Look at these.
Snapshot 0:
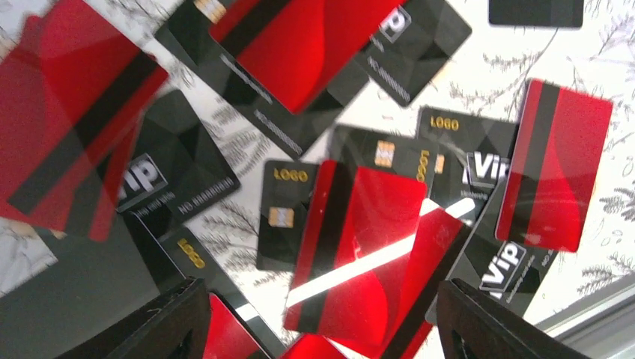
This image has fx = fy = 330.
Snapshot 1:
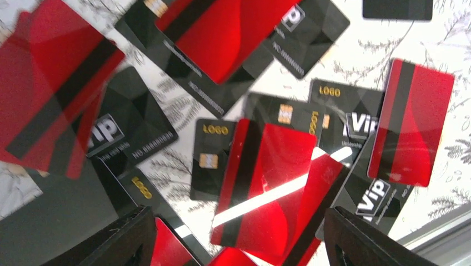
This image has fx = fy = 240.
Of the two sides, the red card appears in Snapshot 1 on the right.
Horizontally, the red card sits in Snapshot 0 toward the right.
